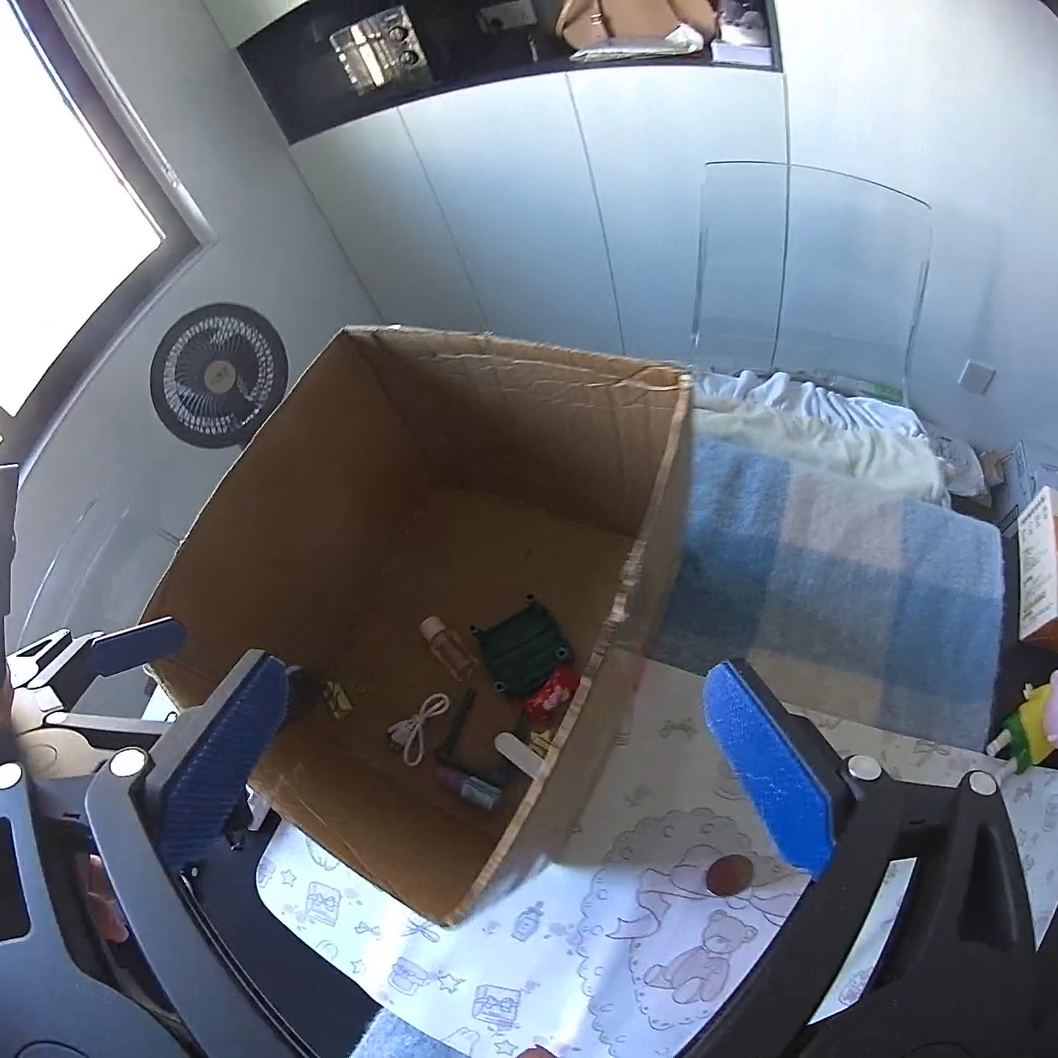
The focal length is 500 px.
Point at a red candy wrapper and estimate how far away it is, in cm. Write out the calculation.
Location: (553, 696)
Opposite edges: (530, 720), (575, 672)
Size in pixels = √((575 − 530)² + (720 − 672)²) = 66 px
Real size ≈ 5.1 cm
Depth = focal length × real size ÷ size in pixels = 500 × 5.1 ÷ 66 = 38.6 cm
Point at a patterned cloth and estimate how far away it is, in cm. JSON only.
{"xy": [860, 596], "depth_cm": 34.7}
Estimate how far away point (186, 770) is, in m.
0.065
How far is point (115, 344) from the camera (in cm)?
88.5
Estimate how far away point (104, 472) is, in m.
0.930
